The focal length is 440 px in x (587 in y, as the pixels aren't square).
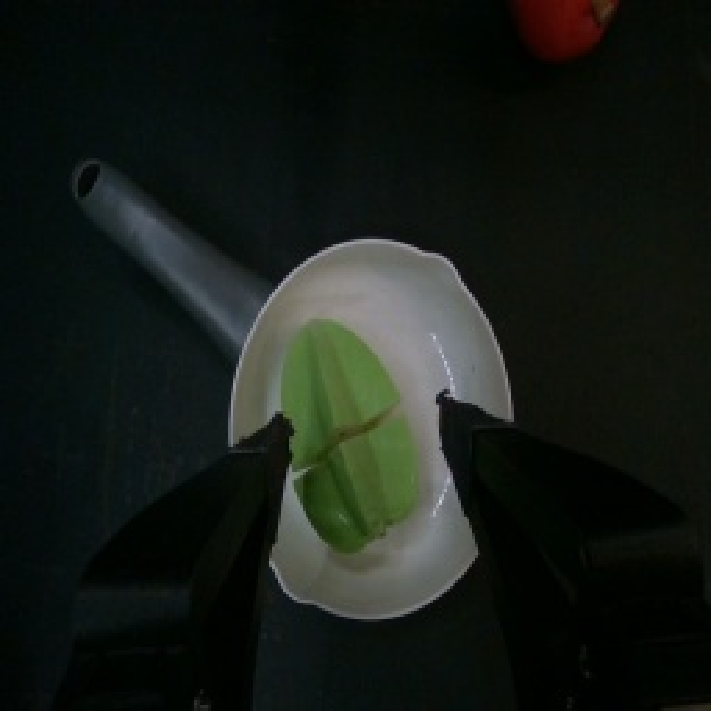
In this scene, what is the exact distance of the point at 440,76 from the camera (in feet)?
0.663

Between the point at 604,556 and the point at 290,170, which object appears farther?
the point at 290,170

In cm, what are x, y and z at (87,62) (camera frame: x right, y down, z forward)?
(-12.6, -10.4, 20.1)

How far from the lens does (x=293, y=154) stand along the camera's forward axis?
7.76 inches

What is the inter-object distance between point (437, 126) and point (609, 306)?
9.7 cm

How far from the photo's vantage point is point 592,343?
0.187 m

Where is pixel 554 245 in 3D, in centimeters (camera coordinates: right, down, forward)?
(8.7, -3.8, 19.2)

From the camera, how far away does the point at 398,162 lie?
19.7 centimetres

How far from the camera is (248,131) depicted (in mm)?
198

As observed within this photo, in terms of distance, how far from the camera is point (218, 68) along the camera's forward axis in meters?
0.202

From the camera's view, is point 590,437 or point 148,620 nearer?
point 148,620

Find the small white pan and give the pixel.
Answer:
[462,329]

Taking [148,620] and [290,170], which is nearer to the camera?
[148,620]

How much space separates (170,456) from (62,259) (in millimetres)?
83

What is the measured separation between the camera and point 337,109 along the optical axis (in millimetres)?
200

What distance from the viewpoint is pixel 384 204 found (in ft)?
0.638

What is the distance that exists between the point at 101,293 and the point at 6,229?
1.93 inches

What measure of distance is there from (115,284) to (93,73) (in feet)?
0.256

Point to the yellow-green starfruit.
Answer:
(354, 467)
